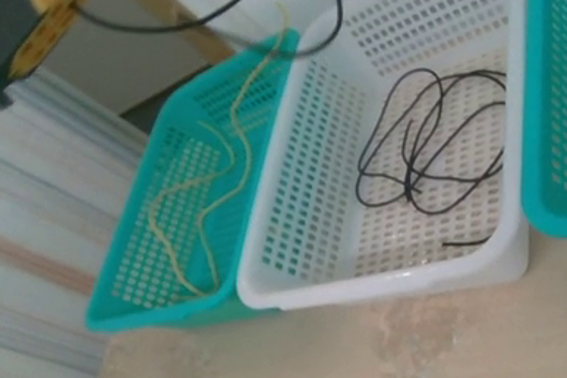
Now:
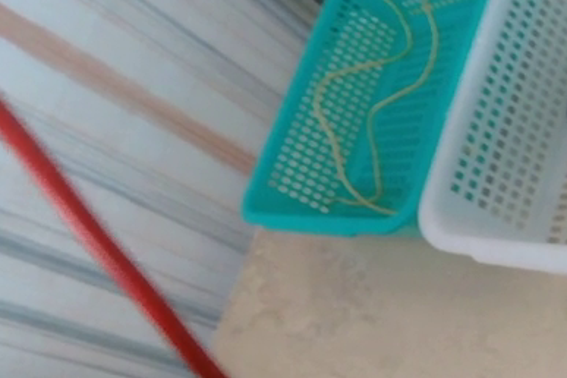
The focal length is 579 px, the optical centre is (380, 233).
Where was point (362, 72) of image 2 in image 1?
[192, 188]
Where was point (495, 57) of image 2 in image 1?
[287, 156]
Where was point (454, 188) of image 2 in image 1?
[265, 260]
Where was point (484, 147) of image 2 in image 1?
[287, 225]
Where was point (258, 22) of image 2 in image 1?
[94, 158]
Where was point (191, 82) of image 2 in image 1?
[29, 217]
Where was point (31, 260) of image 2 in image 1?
out of view
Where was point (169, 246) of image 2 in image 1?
out of view
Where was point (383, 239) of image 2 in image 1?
[224, 327]
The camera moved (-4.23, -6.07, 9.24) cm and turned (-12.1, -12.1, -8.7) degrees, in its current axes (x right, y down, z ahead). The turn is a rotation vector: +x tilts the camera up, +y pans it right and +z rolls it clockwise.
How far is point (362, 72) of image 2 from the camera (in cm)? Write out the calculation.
In image 1: (192, 188)
Lens distortion: small
Without the rotation = (192, 188) rotated by (12.1, 12.1, 8.7) degrees = (333, 47)
Disparity in x = 333 - 362 = -29 px
Pixels from centre = 333 - 380 = -47 px
Depth = (focal length · move right - pixels from centre · move ahead) / disparity = (579 · (-4.23) - (-47) · 9.24) / (-29) = (-2449.17 - (-434.28)) / (-29) = -2014.89 / (-29) = 69.5 cm
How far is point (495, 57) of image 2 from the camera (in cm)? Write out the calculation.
In image 1: (287, 156)
Lens distortion: small
Without the rotation = (287, 156) rotated by (12.1, 12.1, 8.7) degrees = (431, 23)
Disparity in x = 431 - 495 = -64 px
Pixels from centre = 431 - 380 = 51 px
Depth = (focal length · move right - pixels from centre · move ahead) / disparity = (579 · (-4.23) - 51 · 9.24) / (-64) = (-2449.17 - 471.24) / (-64) = -2920.41 / (-64) = 45.6 cm
